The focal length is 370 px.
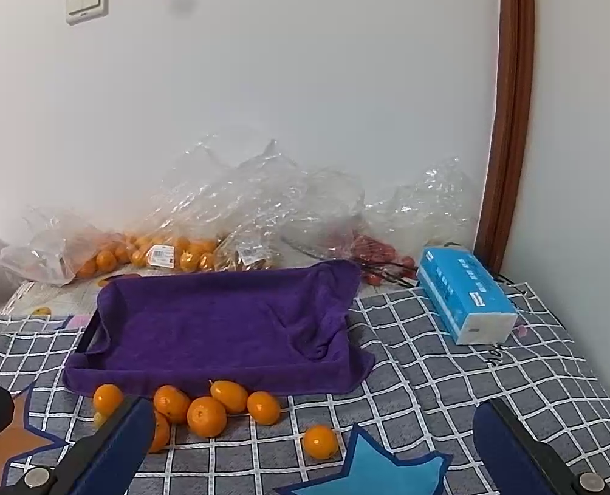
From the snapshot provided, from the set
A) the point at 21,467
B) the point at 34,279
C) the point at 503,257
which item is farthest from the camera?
the point at 503,257

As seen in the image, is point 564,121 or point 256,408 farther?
point 564,121

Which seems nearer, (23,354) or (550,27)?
(23,354)

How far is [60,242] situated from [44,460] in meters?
0.335

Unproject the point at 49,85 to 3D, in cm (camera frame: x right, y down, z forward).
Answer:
(-49.3, -33.3, 55.5)

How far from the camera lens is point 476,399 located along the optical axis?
359 mm

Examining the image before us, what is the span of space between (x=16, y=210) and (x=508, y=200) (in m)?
1.049

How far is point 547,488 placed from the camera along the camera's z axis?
0.057 meters

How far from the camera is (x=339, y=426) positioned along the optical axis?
0.344 m

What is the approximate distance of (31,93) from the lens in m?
0.554

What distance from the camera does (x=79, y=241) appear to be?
53.7cm

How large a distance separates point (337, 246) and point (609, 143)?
470 mm

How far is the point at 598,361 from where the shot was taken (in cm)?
42.6

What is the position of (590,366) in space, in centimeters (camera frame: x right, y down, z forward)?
(45.3, 17.3, 44.1)

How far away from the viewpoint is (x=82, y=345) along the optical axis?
402 millimetres

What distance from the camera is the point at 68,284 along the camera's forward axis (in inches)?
22.81

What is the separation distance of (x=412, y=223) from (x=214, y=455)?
0.493 meters

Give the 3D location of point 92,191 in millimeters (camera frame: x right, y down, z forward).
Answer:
(-422, -122, 657)

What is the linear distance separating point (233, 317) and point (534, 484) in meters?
0.469

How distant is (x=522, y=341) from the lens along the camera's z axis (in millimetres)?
456

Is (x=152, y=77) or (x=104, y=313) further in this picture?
(x=152, y=77)

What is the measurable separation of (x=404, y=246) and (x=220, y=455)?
1.516ft

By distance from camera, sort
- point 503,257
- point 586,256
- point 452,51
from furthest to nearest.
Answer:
1. point 503,257
2. point 452,51
3. point 586,256
